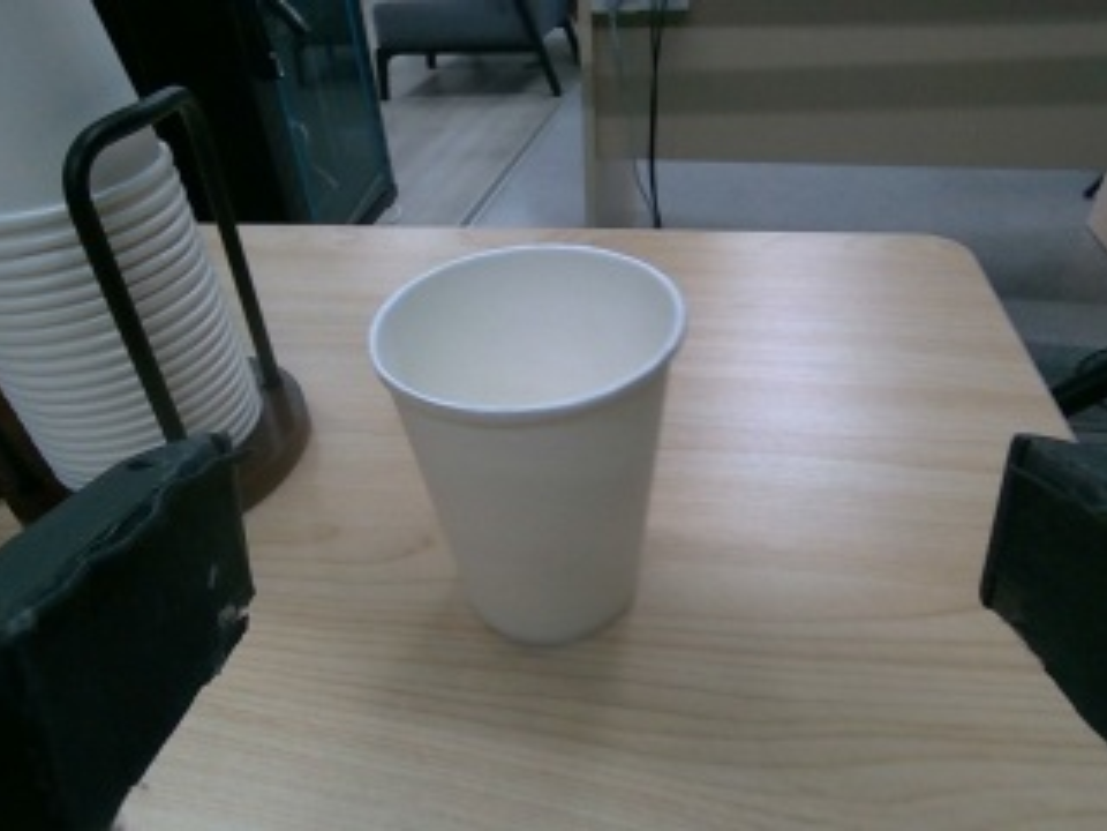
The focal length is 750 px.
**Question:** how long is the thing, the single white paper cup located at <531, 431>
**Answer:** 10.3 centimeters

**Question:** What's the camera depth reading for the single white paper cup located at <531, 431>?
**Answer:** 15.1 centimeters

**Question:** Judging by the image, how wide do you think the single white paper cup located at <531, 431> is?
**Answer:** 5.9 centimeters

